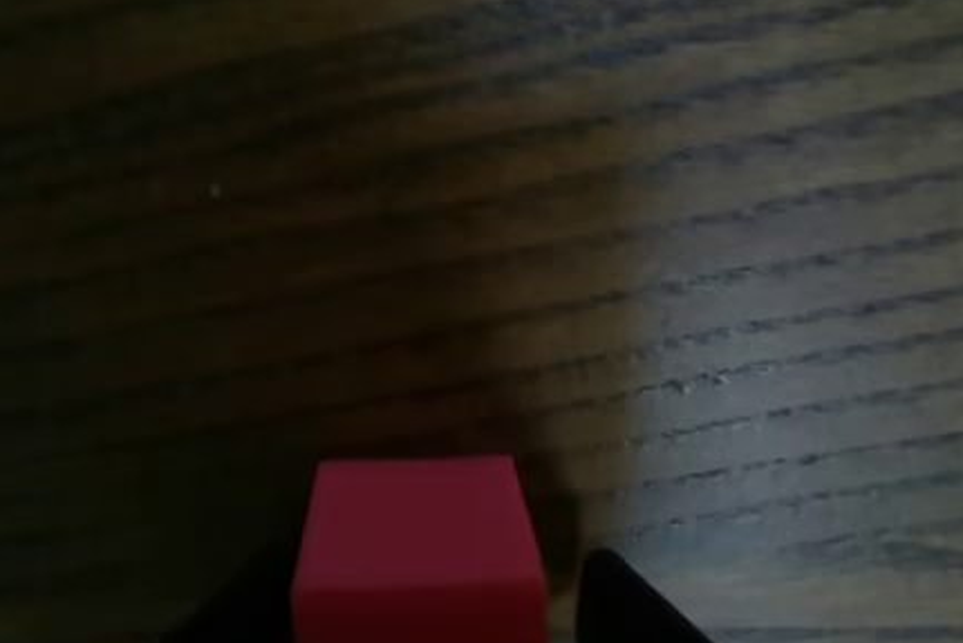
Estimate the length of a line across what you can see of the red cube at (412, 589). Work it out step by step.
True size ≈ 2.5 cm
Edge pixels: (294, 589), (543, 589)
Size in the image = 543 − 294 = 249 px
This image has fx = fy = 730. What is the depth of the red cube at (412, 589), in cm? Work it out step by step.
Distance = focal length × true size / size in the image = 730 × 2.5 / 249 = 7.3 cm
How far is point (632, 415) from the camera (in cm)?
9.9
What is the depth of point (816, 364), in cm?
9.8
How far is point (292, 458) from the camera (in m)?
0.096
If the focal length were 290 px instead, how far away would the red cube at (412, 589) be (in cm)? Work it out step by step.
Distance = focal length × true size / size in the image = 290 × 2.5 / 249 = 2.9 cm
